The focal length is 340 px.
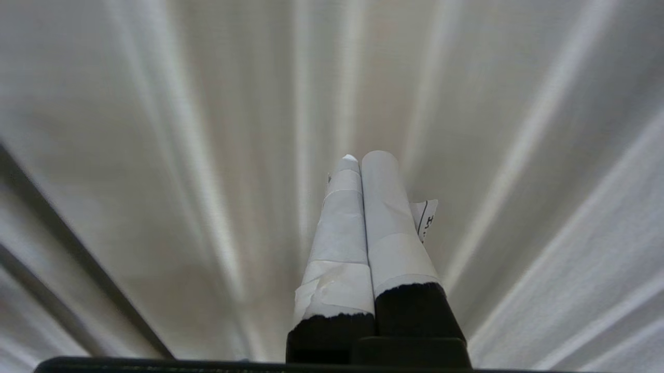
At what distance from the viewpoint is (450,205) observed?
461 mm

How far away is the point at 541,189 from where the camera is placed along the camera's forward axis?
0.444 metres

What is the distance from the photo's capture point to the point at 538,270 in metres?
0.561

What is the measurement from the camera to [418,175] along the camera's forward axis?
425 mm

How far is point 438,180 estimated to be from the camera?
1.410 feet

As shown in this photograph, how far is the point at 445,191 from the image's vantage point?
1.451ft

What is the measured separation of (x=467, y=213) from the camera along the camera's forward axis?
472mm

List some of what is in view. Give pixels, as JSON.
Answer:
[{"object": "curtains", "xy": [519, 129]}, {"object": "dark slanted strip", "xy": [74, 244]}, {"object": "loose paper tag", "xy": [427, 217]}]
